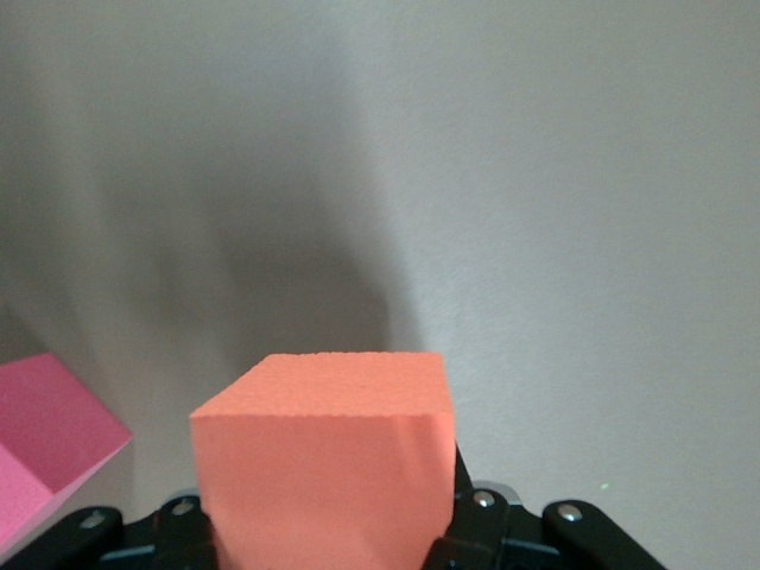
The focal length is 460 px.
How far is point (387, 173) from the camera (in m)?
0.222
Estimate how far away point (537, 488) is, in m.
0.231
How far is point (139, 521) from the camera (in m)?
0.108
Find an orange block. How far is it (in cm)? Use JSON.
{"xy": [325, 451], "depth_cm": 10.0}
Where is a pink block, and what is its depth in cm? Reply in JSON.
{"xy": [59, 434], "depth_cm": 19.3}
